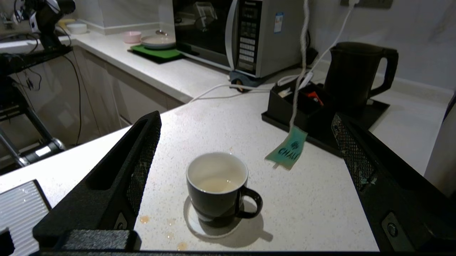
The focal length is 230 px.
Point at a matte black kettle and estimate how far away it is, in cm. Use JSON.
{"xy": [357, 57], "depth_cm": 56.6}
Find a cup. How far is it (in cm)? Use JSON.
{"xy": [217, 171], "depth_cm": 37.9}
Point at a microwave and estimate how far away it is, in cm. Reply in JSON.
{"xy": [238, 35], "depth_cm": 75.7}
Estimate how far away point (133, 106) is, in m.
1.154
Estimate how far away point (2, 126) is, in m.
1.133
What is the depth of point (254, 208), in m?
0.403
